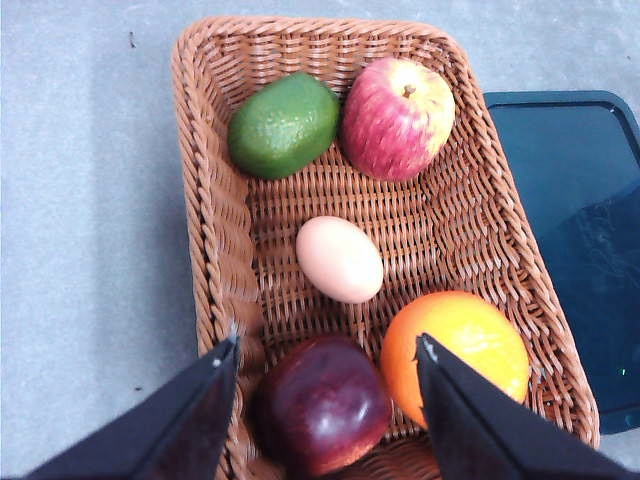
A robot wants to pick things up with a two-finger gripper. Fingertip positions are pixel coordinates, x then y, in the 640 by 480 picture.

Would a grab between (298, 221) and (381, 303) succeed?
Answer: Yes

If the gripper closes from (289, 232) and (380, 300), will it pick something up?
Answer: Yes

